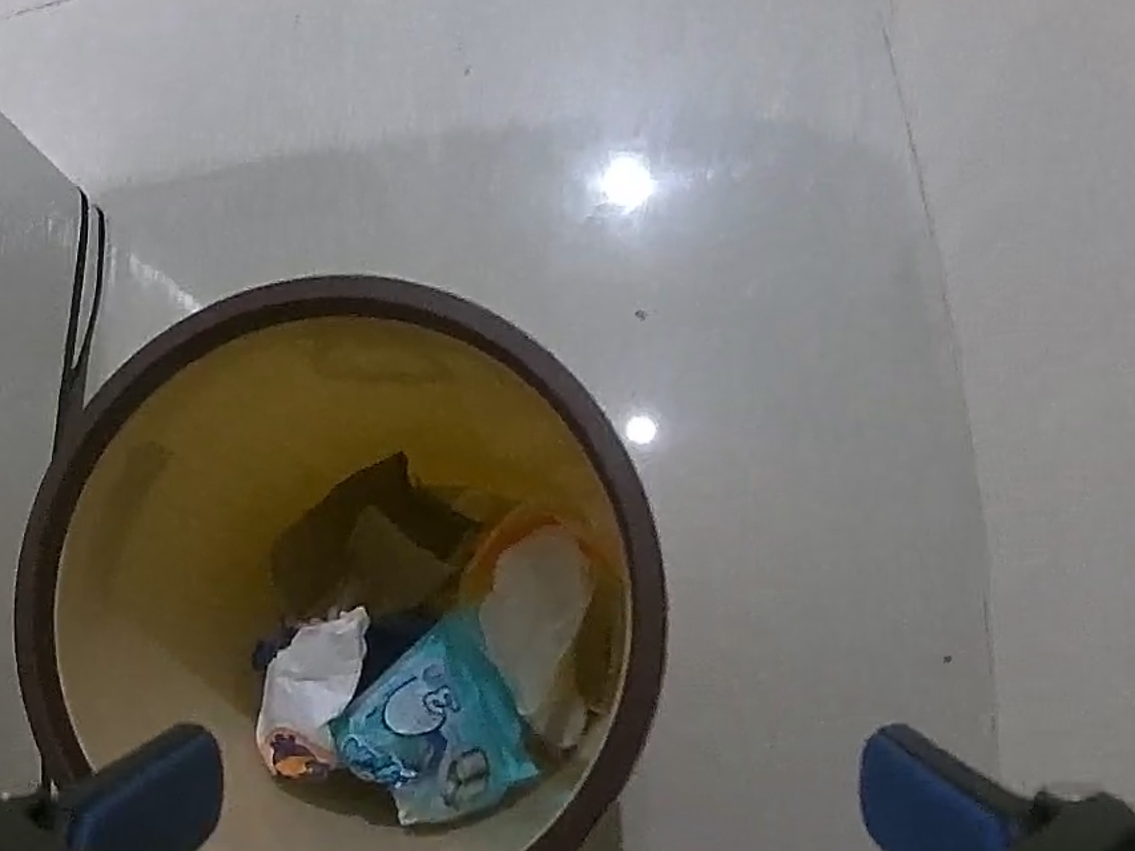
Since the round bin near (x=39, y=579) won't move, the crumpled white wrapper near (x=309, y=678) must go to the left in the image to meet it.
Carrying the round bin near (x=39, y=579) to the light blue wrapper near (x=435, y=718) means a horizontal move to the right in the frame.
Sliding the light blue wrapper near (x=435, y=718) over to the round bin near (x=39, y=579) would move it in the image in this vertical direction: up.
